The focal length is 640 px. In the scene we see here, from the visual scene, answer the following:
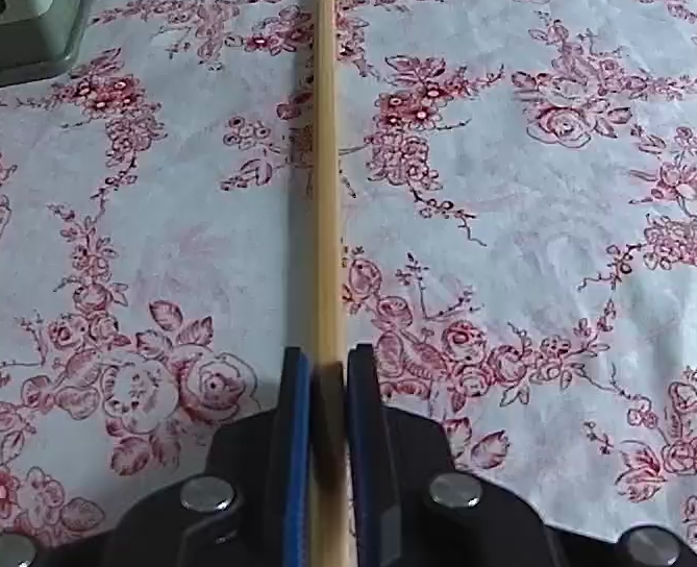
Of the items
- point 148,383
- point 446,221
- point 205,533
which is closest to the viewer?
point 205,533

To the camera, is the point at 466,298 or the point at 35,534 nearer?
the point at 35,534

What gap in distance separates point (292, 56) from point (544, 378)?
0.13m

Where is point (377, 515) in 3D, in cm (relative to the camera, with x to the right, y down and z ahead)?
(0.4, 3.0, 7.8)

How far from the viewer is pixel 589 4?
0.719ft

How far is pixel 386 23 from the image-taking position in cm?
20.7

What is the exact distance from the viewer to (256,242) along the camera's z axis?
0.15 m

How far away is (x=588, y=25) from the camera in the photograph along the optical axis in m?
0.21

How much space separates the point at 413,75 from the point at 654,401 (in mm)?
121

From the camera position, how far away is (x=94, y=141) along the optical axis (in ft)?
0.57

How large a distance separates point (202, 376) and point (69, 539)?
0.150 ft

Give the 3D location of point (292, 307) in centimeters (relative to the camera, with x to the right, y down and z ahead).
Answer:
(-1.3, 0.6, 14.4)

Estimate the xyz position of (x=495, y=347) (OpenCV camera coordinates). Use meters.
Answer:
(0.032, 0.014, 0.139)

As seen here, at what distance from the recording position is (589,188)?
16.5 centimetres

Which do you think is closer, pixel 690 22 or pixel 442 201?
pixel 442 201

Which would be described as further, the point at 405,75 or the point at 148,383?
the point at 405,75

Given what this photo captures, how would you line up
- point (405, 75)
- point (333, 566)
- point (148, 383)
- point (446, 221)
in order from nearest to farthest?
1. point (333, 566)
2. point (148, 383)
3. point (446, 221)
4. point (405, 75)

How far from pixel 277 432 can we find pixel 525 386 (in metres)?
0.06

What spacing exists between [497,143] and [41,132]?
0.450 feet

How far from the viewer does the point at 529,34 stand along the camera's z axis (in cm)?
20.6

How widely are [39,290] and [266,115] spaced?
82 millimetres

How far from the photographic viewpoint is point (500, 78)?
0.19 m

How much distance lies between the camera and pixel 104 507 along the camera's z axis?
0.12 metres
